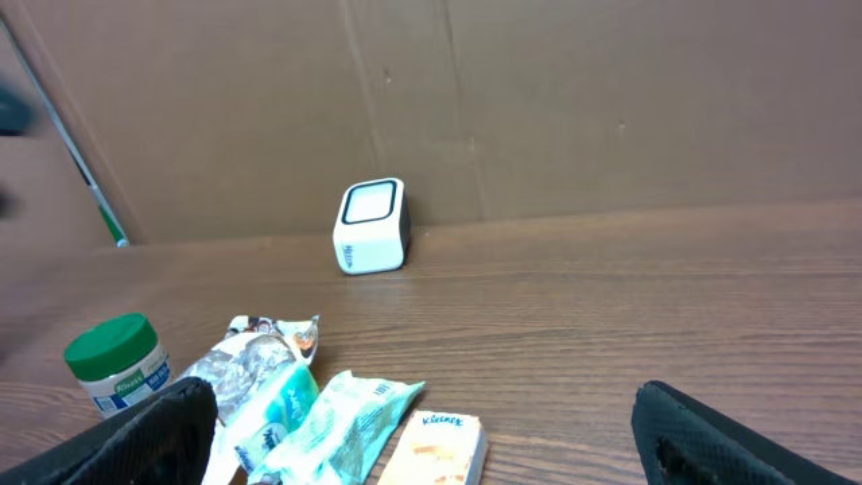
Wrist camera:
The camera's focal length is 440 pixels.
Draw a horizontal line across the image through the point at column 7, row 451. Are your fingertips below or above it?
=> Above.
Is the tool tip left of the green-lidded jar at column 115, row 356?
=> No.
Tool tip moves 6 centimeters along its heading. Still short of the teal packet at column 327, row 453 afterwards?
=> Yes.
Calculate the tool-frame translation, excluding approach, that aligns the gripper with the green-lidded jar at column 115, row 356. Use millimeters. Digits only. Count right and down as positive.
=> -264, 169
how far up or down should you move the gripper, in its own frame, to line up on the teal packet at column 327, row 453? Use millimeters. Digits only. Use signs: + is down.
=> 167
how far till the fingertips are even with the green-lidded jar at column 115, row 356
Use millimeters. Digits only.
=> 217
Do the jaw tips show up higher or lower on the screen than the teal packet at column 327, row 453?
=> Higher.
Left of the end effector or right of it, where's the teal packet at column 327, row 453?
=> left
